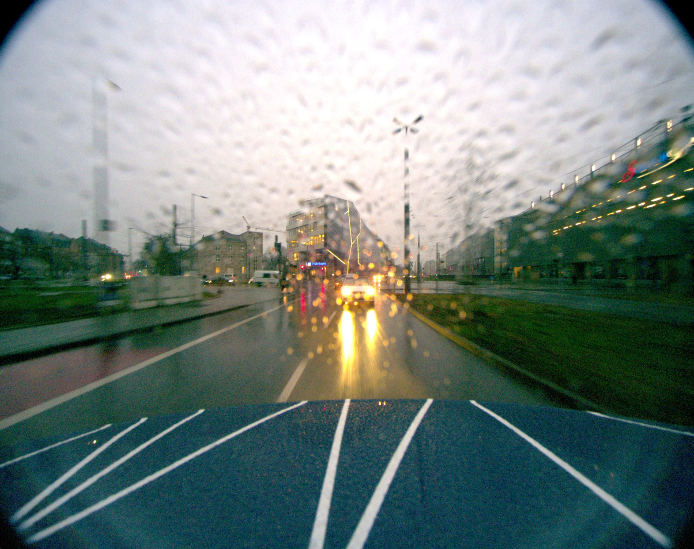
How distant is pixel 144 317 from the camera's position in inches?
365

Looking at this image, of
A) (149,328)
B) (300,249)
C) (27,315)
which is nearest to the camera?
(149,328)

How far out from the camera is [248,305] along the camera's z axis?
45.5ft

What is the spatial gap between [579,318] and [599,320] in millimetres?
592

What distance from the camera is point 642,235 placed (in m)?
41.0

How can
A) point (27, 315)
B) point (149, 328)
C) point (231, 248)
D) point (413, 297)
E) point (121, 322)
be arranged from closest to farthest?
1. point (149, 328)
2. point (121, 322)
3. point (27, 315)
4. point (413, 297)
5. point (231, 248)

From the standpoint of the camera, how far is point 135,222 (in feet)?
44.8

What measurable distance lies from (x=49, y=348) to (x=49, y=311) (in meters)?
8.54

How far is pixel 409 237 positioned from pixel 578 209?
72.2 metres

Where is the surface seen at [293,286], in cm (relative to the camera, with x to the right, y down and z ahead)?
(-648, 115, 2858)

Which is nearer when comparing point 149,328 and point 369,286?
point 149,328

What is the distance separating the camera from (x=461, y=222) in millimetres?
8271

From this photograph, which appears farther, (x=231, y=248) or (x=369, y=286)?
(x=231, y=248)

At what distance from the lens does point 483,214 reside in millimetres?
7916

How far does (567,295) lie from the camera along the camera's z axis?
2001cm

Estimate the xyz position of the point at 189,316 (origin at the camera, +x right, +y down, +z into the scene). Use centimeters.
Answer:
(-640, 158, 979)

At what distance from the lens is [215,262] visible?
74.3 m

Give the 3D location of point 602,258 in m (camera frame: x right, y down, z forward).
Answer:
(51.65, -3.87, 49.52)

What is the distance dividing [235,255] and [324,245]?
109 feet

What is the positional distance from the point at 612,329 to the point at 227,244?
83.7 metres

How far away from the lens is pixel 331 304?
552 inches

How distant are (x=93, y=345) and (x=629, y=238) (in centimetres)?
6804
